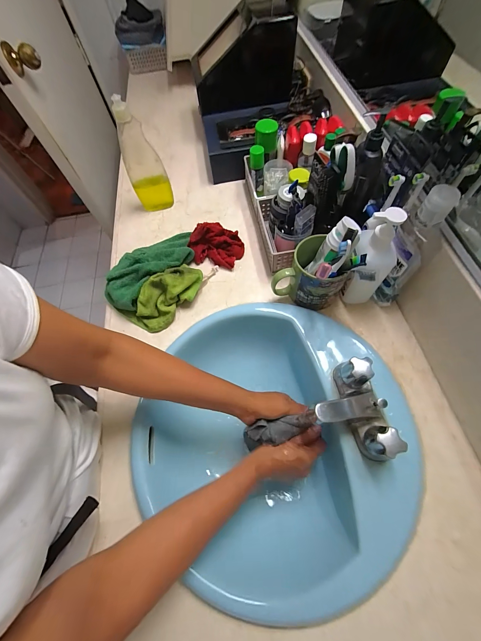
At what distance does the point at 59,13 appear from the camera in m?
1.129

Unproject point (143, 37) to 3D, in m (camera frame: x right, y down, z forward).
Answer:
(-0.399, -1.169, 1.049)

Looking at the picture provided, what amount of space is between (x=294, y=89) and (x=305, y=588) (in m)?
1.175

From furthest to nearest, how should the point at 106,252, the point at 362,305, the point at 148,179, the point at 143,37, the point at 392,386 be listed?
the point at 106,252 → the point at 143,37 → the point at 148,179 → the point at 362,305 → the point at 392,386

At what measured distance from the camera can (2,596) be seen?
0.542 ft

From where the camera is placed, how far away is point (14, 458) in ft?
0.640

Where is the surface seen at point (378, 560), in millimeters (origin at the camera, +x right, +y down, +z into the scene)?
(178, 309, 327)

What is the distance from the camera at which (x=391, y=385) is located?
443mm

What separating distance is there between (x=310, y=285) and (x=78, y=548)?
0.498m

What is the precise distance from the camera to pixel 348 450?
0.385 metres

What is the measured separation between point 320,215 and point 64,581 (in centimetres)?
61.9

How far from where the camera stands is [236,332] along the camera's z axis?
51.8 cm

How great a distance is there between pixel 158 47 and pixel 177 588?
1.654 m

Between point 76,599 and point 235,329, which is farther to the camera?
point 235,329

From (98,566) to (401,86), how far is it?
1245 millimetres

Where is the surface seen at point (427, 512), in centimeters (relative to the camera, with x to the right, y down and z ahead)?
(27.4, 28.1, 37.0)

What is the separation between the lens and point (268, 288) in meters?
0.557

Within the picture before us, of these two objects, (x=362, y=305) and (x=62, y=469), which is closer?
(x=62, y=469)

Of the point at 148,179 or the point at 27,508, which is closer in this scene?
the point at 27,508

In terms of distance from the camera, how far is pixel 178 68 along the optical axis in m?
0.980

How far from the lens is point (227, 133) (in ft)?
2.397

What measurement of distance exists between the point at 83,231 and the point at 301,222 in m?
2.092

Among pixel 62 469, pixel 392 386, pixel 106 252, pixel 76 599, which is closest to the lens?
pixel 76 599
